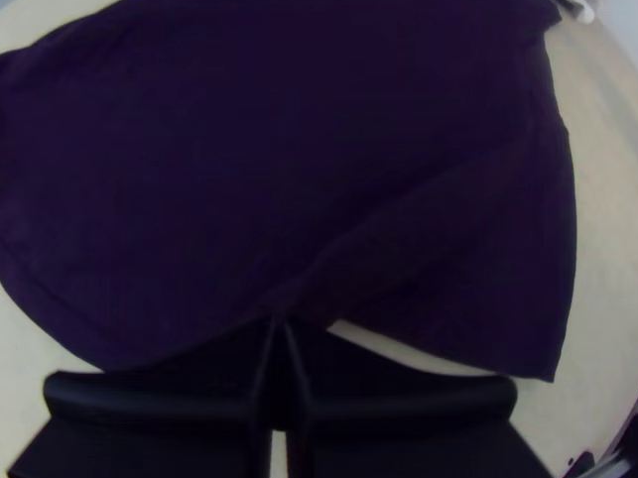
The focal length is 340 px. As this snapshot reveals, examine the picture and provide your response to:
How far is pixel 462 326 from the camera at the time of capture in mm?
183

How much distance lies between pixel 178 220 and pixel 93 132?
0.08 metres

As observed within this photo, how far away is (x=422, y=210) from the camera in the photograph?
185 mm

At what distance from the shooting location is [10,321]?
0.14 metres

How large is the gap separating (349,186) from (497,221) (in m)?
0.10

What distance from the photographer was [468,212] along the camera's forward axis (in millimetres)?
192

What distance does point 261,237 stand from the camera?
173 mm

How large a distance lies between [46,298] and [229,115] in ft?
0.51

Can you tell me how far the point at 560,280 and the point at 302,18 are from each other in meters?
0.26

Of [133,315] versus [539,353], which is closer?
[133,315]

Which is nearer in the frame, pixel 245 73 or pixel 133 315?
pixel 133 315

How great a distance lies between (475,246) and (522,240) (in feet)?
0.14

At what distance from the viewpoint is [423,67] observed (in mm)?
204

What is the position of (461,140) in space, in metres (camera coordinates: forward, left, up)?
(0.199, -0.092, 0.062)

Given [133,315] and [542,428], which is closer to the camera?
[133,315]

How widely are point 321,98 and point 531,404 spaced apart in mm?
244

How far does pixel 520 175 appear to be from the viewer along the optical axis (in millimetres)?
206

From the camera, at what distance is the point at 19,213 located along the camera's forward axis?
0.499ft

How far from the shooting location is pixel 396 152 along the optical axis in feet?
0.63

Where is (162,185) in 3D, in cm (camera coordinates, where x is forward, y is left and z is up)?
(17.0, 8.4, 2.9)

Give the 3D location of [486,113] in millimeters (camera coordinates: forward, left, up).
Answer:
(204, -117, 84)
